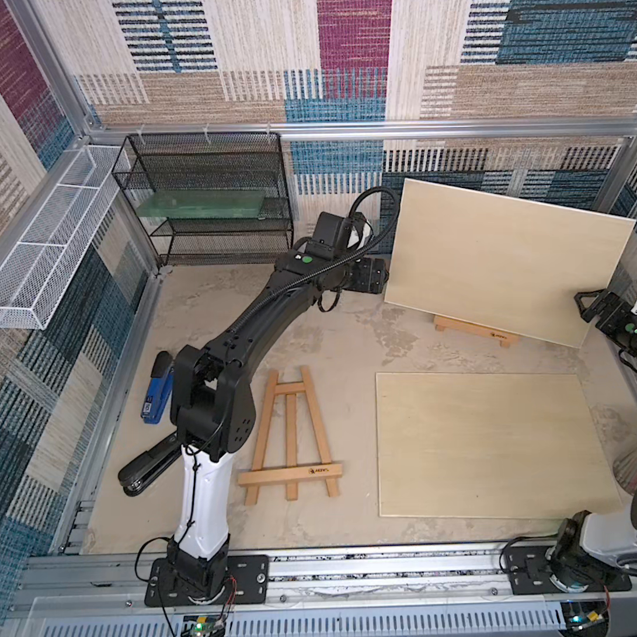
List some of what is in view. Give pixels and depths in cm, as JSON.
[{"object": "green board on shelf", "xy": [163, 202], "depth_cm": 100.3}, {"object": "black wire mesh shelf", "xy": [195, 195], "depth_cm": 108.4}, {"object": "white wire mesh basket", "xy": [30, 278], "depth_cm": 73.2}]
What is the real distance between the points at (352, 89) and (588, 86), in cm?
48.5
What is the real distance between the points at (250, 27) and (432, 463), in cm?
88.8
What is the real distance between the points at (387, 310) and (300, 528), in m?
0.534
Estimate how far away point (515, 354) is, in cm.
103.7
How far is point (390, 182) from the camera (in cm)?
109.8
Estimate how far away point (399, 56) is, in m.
0.856
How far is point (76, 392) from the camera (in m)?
0.913
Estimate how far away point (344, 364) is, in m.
1.024
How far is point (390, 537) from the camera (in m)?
0.795
